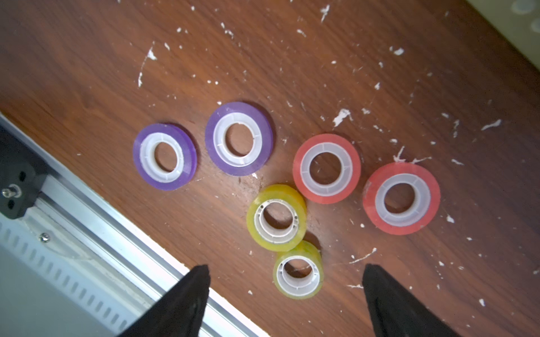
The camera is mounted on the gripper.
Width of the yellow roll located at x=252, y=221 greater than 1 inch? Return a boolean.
true
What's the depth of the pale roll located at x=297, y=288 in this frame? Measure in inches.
6.5 inches
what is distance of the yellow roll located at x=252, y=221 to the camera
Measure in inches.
6.1 inches
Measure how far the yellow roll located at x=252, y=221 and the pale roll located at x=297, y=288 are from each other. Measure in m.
0.069 metres
